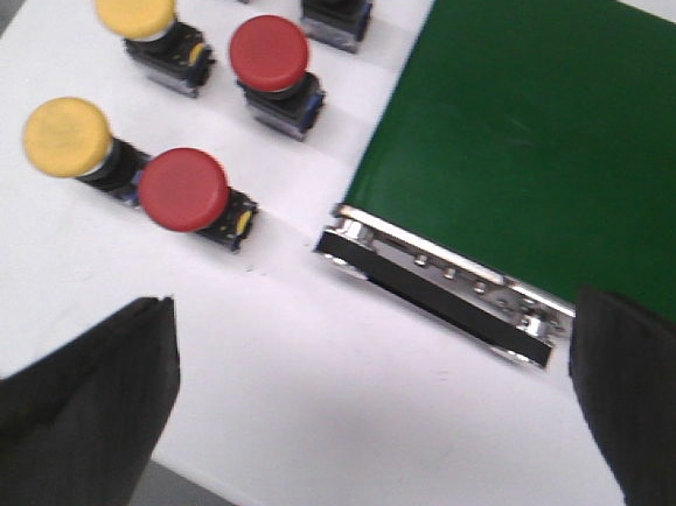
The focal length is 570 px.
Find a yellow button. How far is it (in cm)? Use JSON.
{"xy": [65, 133], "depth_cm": 25.5}
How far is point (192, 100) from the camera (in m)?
0.34
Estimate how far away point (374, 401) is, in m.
0.30
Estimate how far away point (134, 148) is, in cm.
29.9
